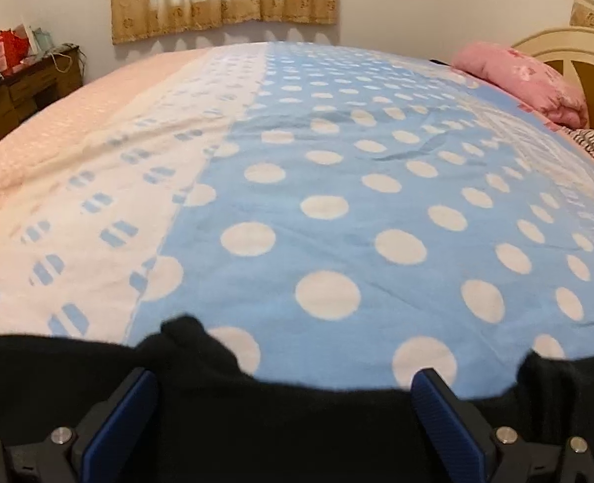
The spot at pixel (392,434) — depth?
about 3.3 in
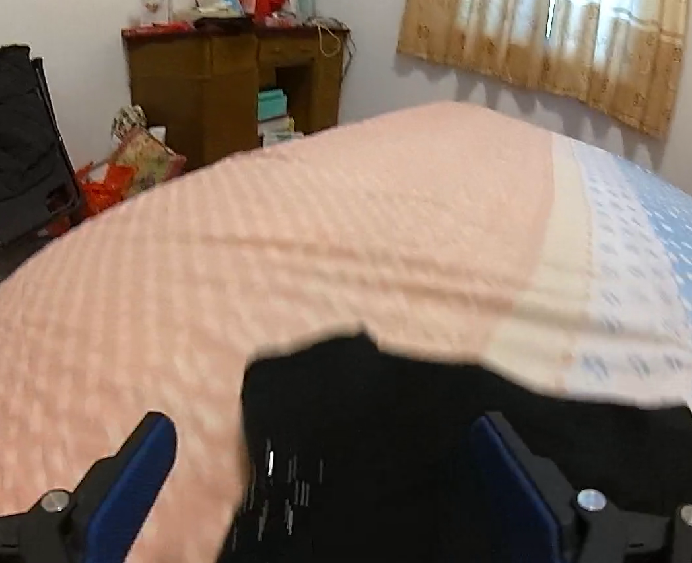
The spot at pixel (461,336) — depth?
about 10.3 in
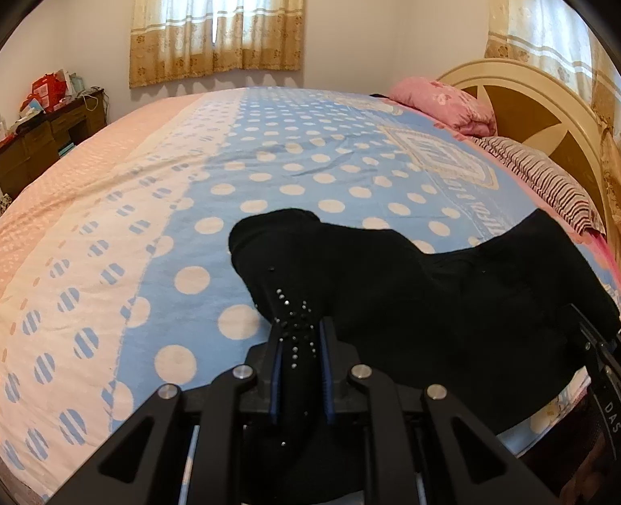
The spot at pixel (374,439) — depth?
about 1.7 in
